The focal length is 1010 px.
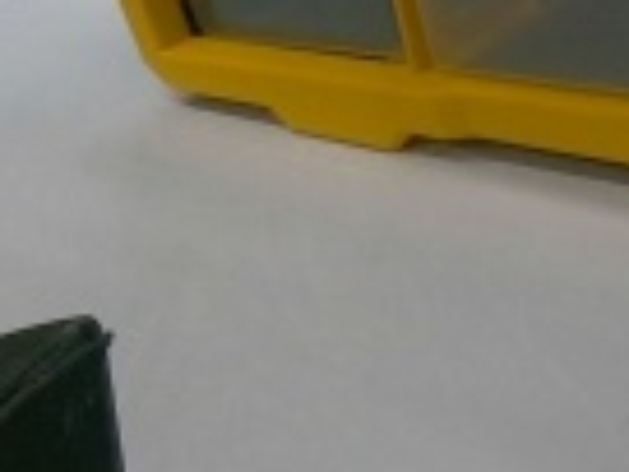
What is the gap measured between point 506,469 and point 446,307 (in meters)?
0.062

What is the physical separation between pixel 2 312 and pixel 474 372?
14.9 centimetres

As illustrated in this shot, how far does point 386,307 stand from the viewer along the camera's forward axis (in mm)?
256

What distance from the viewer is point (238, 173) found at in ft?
1.148

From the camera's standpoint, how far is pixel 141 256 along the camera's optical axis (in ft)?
1.036

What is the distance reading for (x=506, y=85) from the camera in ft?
0.943

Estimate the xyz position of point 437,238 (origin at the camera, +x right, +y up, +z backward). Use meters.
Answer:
(0.035, -0.001, -0.280)

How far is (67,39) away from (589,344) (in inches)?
15.14

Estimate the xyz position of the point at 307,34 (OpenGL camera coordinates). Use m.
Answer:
(0.000, 0.066, -0.346)

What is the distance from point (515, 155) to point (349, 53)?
0.218 feet

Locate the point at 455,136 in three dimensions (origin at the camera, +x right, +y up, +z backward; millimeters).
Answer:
(43, 30, -305)

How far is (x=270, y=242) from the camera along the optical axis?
302 millimetres

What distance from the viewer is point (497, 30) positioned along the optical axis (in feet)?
0.928

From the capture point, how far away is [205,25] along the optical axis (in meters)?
0.386

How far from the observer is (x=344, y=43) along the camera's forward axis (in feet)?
1.098

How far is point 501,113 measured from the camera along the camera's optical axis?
0.937 feet

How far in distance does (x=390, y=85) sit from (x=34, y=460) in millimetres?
244

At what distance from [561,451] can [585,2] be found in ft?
0.400
